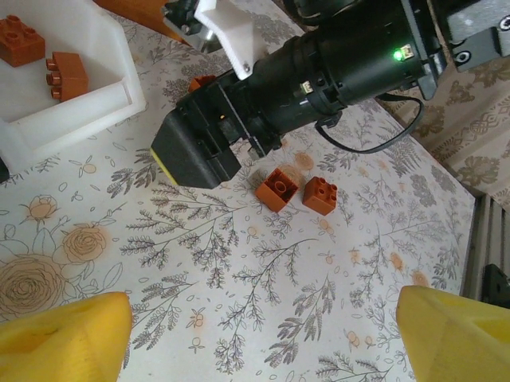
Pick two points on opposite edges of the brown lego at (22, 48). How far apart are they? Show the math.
Real size: about 3.7 cm
Edges: (22, 23), (22, 64)
Apparent size = 64 - 23 = 41 px
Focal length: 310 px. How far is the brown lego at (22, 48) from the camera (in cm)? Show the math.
Distance from the camera = focal length * real size / apparent size = 310 * 3.7 / 41 = 28.0 cm
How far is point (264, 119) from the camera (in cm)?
21.9
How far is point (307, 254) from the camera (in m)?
0.310
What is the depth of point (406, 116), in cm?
63.0
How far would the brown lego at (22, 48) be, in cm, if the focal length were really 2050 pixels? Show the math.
Distance from the camera = focal length * real size / apparent size = 2050 * 3.7 / 41 = 185.0 cm
